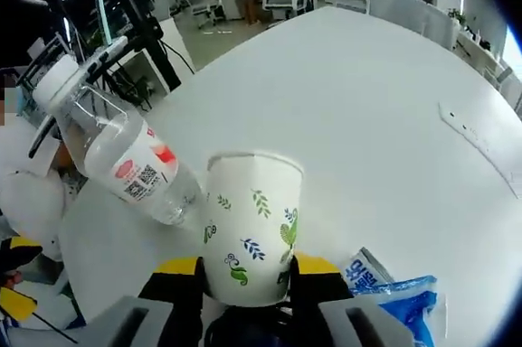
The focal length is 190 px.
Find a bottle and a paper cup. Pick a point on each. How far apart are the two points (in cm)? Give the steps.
Bottle: pixel (117, 150), depth ≈ 9.1 cm
Paper cup: pixel (253, 188), depth ≈ 8.9 cm
Gap in the image plane ≈ 7.9 cm
Depth gap = 9.1 − 8.9 = 0.2 cm
Total distance = √(gap in the image plane² + depth gap²) = √(7.9² + 0.2²) = 7.9 cm
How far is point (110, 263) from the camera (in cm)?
17.7
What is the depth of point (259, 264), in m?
0.084
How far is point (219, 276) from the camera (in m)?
0.087
